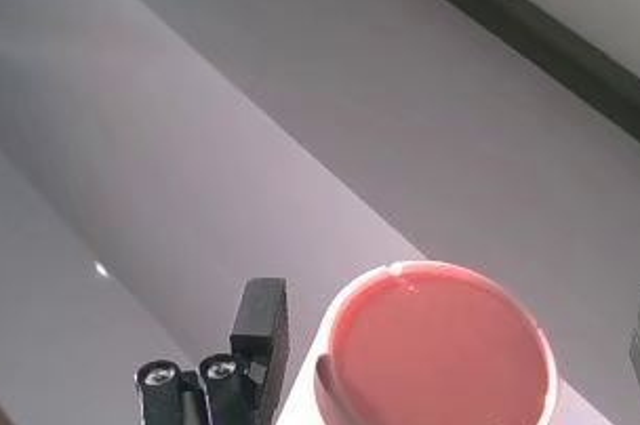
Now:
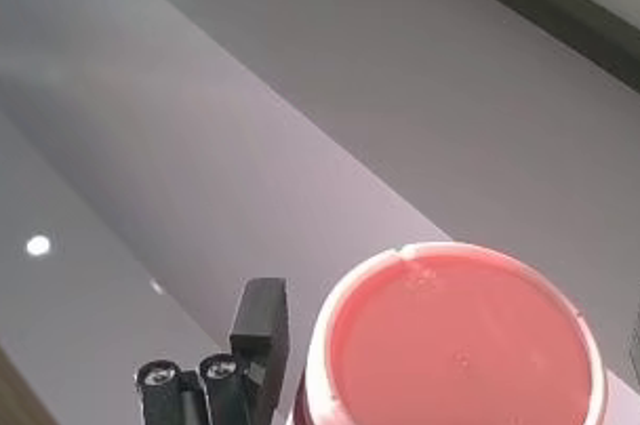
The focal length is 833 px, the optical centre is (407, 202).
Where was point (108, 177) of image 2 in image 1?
[60, 163]
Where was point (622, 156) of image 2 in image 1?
[570, 165]
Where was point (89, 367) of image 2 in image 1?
[36, 352]
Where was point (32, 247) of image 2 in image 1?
out of view
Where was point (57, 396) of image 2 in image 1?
[3, 381]
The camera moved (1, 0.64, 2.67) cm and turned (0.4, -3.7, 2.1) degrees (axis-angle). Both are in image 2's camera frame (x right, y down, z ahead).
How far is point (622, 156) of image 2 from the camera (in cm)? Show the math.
Same point in image 1: (570, 165)
Lens distortion: small
With the camera's turn undone = (570, 165) rotated by (-0.4, 3.7, -2.1) degrees = (625, 163)
Parallax in y = 163 - 156 = 7 px, too small to triangulate
Estimated depth ≈ 87.2 cm
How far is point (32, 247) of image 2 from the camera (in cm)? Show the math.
Same point in image 1: out of view, so can't triangulate
Estimated depth ≈ 131.5 cm
